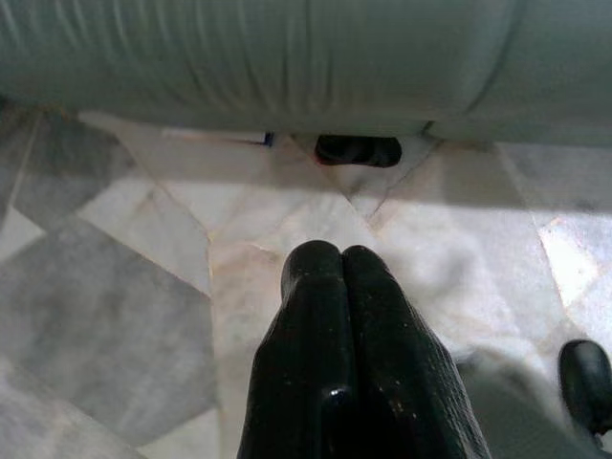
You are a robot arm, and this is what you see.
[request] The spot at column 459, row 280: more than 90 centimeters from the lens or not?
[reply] No
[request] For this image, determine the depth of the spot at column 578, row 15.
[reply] The z-distance from the camera to the spot at column 578, row 15 is 27.2 centimeters.
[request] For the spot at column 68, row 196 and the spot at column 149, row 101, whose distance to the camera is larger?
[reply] For the spot at column 68, row 196 versus the spot at column 149, row 101, the deeper object is the spot at column 68, row 196.
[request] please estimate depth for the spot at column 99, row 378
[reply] Measured from the camera, the spot at column 99, row 378 is 76.8 centimeters away.
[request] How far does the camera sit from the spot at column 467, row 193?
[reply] The spot at column 467, row 193 sits 67.8 centimeters from the camera.
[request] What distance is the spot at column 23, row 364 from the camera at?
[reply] The depth of the spot at column 23, row 364 is 81.1 centimeters.
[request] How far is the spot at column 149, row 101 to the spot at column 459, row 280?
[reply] The segment joining the spot at column 149, row 101 and the spot at column 459, row 280 has a length of 54.3 centimeters.
